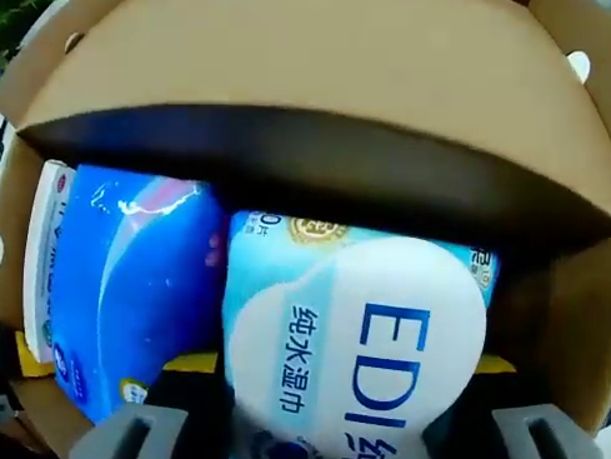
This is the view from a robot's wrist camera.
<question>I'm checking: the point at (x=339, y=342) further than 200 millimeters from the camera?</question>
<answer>No</answer>
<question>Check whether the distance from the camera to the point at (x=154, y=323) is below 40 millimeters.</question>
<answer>No</answer>
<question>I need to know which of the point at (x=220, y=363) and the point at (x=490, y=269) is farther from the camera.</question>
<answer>The point at (x=220, y=363)</answer>
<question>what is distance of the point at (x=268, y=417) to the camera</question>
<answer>67 millimeters</answer>
